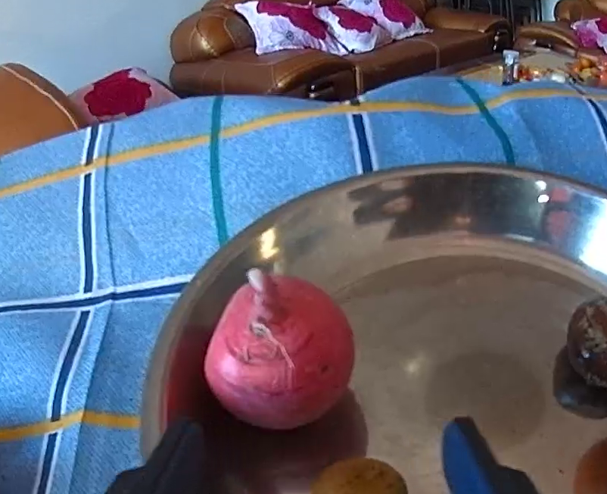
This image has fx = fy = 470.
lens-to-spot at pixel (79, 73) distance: 2.11 meters
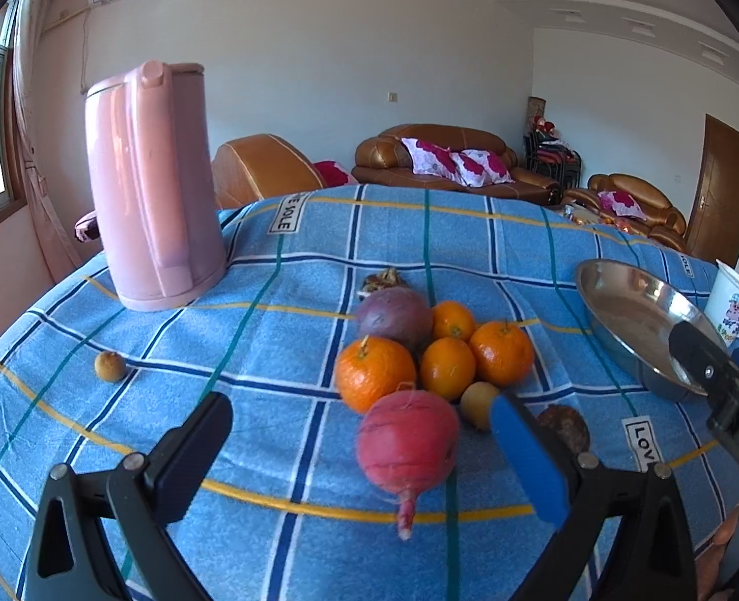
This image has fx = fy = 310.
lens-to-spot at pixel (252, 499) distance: 0.13 meters
